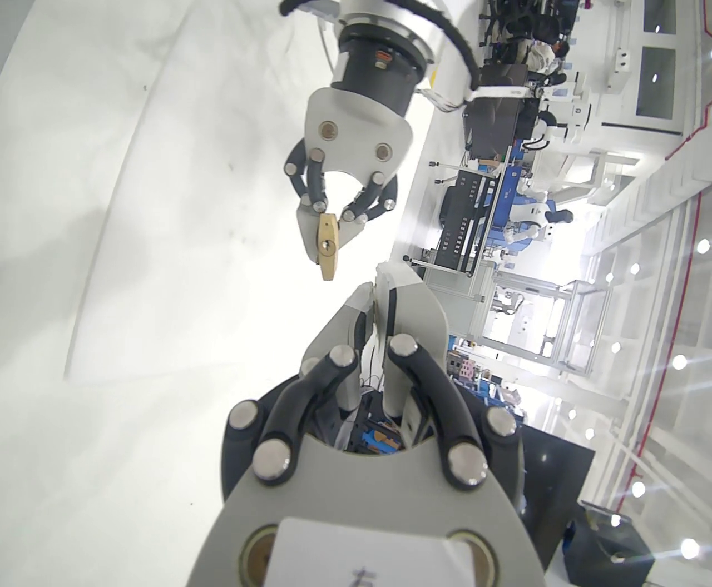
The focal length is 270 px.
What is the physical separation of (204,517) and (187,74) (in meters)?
0.501

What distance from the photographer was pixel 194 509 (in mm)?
305

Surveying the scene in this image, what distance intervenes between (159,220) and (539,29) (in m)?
4.584

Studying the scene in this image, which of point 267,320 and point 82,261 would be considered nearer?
point 82,261

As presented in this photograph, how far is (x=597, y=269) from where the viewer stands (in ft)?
17.753

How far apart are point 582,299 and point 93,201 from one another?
3688 millimetres

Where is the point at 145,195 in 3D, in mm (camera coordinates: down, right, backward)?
(-63, -162, -191)

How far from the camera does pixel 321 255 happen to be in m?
0.195

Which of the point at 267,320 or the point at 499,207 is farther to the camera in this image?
the point at 499,207

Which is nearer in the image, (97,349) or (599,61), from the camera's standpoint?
(97,349)

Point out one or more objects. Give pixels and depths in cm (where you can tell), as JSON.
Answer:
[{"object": "key", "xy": [375, 306]}, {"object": "keyhole", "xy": [326, 244], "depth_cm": 19.5}]

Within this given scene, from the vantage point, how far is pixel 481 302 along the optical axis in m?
3.055

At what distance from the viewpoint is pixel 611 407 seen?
4.354 meters

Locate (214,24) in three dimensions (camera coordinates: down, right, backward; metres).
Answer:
(-0.206, -0.117, -0.196)

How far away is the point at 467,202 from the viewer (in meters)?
2.774

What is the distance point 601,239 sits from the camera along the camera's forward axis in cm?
542.2

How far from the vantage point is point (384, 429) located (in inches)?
96.32

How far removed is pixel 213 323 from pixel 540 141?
4.695 m
